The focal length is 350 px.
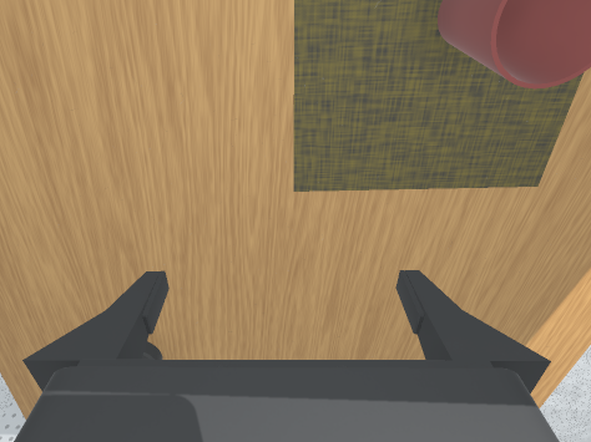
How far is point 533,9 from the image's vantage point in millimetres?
270

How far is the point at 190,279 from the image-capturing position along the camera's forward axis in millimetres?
458

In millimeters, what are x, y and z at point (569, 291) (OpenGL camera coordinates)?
(364, -93, -500)

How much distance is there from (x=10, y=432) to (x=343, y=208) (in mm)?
1831

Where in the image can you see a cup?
(542, 11)

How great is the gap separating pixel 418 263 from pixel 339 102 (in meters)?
0.236

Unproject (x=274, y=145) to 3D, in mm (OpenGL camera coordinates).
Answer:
(-22, 80, -360)

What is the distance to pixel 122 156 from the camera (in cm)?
35.7

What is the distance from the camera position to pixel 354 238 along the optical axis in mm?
433

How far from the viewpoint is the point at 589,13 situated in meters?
0.230

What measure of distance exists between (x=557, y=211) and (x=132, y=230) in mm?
498

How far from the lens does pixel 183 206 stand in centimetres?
39.5

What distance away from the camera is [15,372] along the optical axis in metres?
0.553

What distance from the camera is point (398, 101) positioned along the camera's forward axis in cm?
34.1

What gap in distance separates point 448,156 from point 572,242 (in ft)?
0.698
